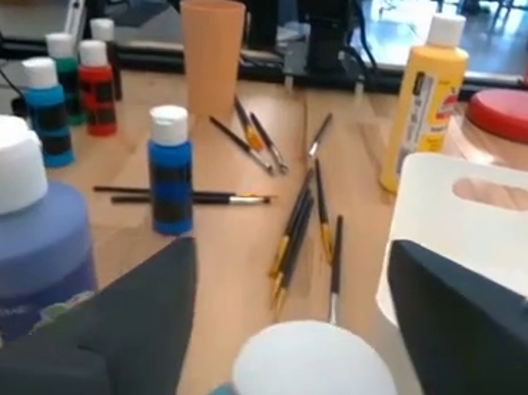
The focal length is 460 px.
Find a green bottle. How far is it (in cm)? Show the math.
Position in the image: (62, 40)
Edge pixels: (59, 33), (71, 124)
Span in the image = sqrt((71 - 59)^2 + (124 - 33)^2) = 92 px
True span ≈ 9.9 cm
Distance = focal length * true span / span in the image = 460 * 9.9 / 92 = 49.5 cm
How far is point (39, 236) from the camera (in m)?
0.152
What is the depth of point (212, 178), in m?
0.457
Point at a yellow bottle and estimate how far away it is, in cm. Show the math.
Position in the image: (437, 62)
Edge pixels: (399, 97), (453, 111)
Span in the image = sqrt((453 - 399)^2 + (111 - 97)^2) = 56 px
True span ≈ 4.7 cm
Distance = focal length * true span / span in the image = 460 * 4.7 / 56 = 38.6 cm
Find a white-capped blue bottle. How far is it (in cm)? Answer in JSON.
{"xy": [7, 239], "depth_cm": 14.8}
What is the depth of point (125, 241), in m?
0.362
